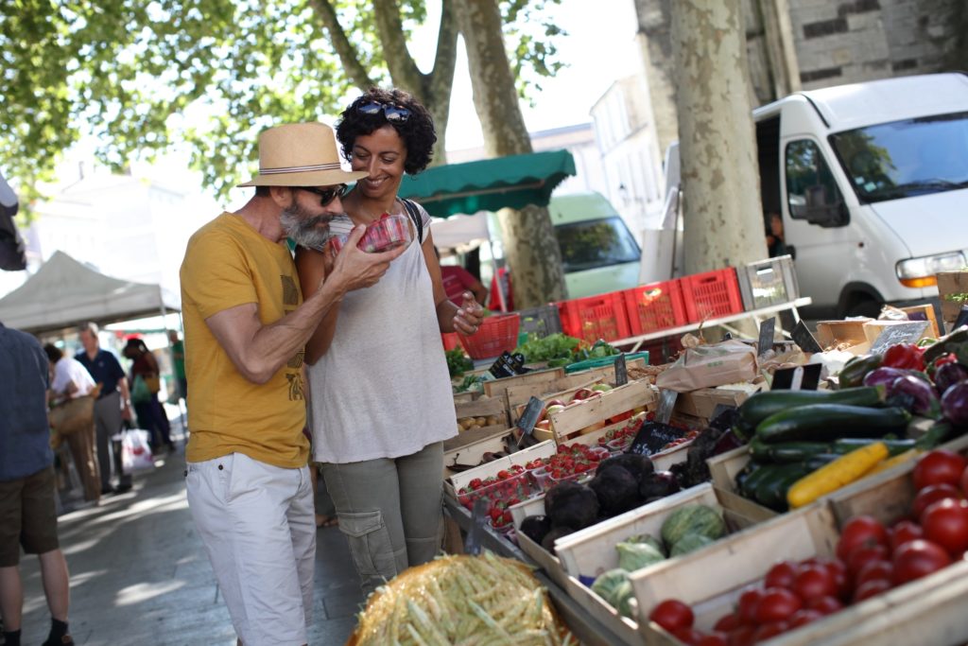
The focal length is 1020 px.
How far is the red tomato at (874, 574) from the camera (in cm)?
212.9
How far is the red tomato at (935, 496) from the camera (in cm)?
230.7
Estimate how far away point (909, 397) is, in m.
3.012
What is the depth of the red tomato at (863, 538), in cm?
228.1
